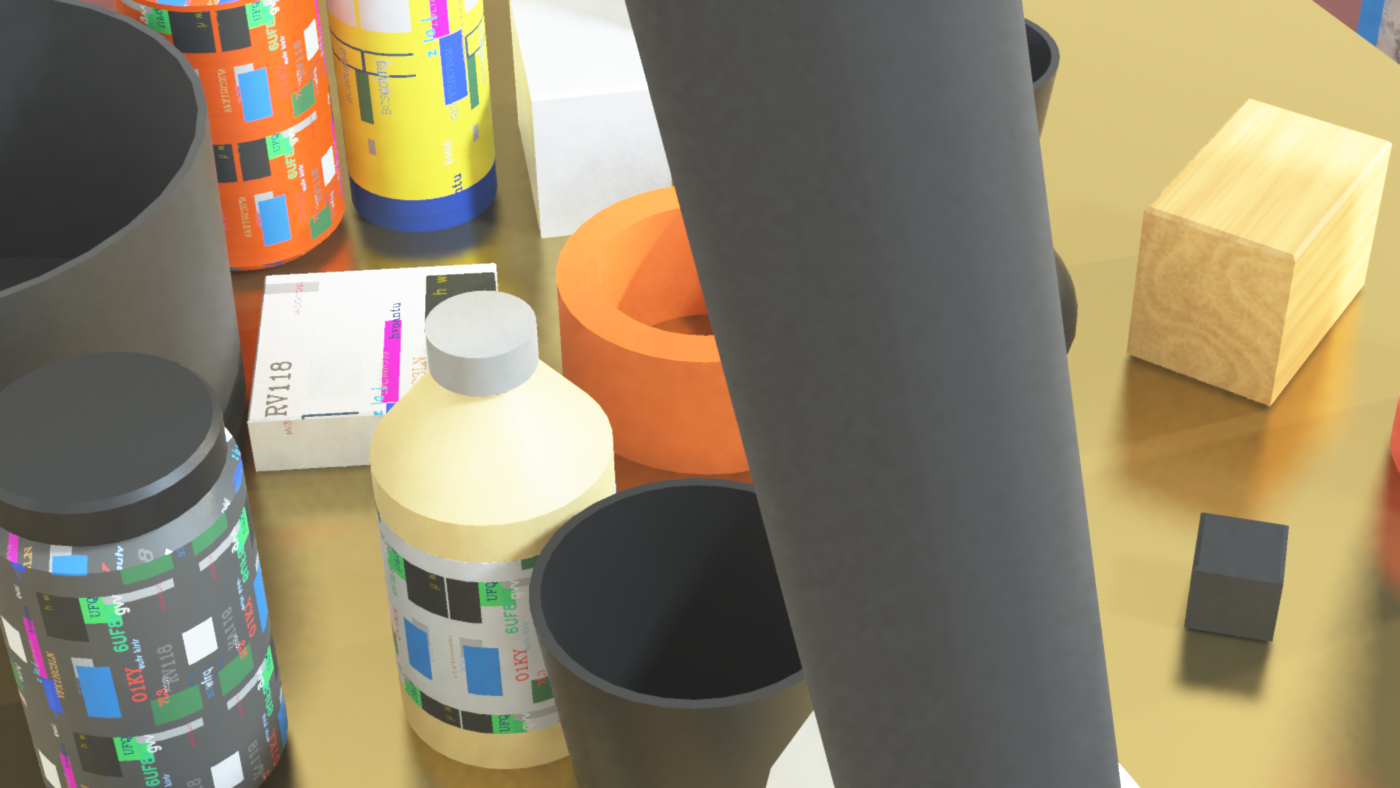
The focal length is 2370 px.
Depth order question: does the bottle located at (481, 526) come after the box located at (342, 358) going away from the camera? No.
Tell me the distance from the camera to point (475, 213). Reply in plain English. The estimated depth of point (475, 213) from the camera is 920 millimeters.
camera to the jar located at (134, 580) distance pls
Reply in plain English. The range from the camera to the jar located at (134, 580) is 614 millimeters.
Work out whether point (380, 451) or the block located at (1256, 249) is the more distant one. Reply in plain English. When point (380, 451) and the block located at (1256, 249) are compared by camera distance, the farther is the block located at (1256, 249).
Along the viewing direction, how far away is point (1165, 244)? Reply in plain English. The z-distance from the camera to point (1165, 244) is 809 millimeters.
Measure the straight-line distance from the box located at (342, 358) to the bottle located at (481, 526). Reply in plain English. Taking depth into account, the box located at (342, 358) and the bottle located at (481, 526) are 195 millimeters apart.
